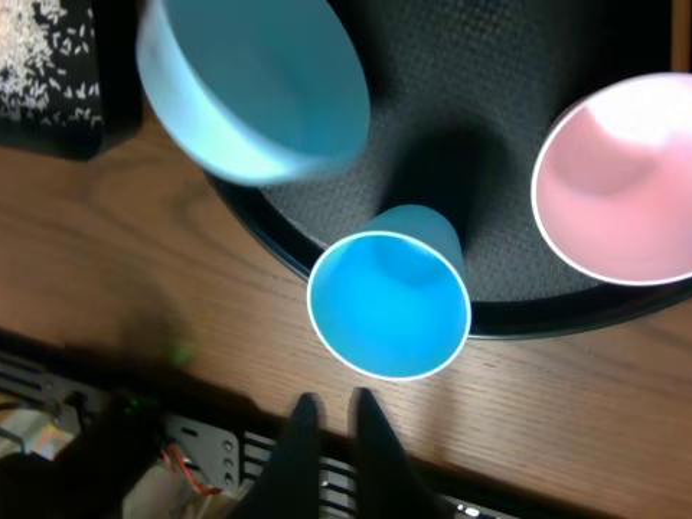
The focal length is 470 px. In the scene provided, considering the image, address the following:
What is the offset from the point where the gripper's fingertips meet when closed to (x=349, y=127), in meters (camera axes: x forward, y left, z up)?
(0.125, -0.004, 0.096)

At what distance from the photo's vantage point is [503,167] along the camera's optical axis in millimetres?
259

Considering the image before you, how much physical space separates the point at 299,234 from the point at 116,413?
23.0cm

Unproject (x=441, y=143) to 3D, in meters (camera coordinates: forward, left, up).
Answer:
(0.263, -0.054, 0.065)

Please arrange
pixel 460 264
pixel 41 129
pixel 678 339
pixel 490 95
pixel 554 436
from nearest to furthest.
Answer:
pixel 460 264, pixel 490 95, pixel 678 339, pixel 554 436, pixel 41 129

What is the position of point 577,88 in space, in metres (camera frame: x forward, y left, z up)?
(0.235, -0.116, 0.086)

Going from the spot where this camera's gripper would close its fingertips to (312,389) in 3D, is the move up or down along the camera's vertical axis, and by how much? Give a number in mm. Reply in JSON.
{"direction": "down", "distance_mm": 67}

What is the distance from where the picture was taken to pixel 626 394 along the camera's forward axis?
29.2 centimetres

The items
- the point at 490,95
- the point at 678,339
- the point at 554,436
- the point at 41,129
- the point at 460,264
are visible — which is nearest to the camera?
the point at 460,264

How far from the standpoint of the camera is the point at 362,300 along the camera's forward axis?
26.4cm

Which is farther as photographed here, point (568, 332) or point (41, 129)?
point (41, 129)

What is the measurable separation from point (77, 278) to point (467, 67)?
13.70 inches

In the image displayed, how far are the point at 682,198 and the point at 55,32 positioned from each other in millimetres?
373

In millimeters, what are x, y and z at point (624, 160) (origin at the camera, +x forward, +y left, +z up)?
(234, -139, 49)

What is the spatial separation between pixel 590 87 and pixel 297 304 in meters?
0.222

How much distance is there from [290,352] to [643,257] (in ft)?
0.799

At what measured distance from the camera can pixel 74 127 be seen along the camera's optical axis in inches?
13.02

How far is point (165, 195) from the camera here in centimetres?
33.4

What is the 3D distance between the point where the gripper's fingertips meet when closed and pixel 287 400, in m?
0.294

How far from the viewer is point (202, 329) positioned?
0.372m

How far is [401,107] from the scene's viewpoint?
262 mm

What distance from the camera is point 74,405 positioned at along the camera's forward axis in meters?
0.401

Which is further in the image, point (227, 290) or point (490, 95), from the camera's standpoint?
point (227, 290)

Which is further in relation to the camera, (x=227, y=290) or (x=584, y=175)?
(x=227, y=290)

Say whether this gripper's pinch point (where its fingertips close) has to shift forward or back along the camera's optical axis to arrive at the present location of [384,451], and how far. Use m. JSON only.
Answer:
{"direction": "back", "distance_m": 0.024}

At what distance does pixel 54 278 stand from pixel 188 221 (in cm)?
16.0

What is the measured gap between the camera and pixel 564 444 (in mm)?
318
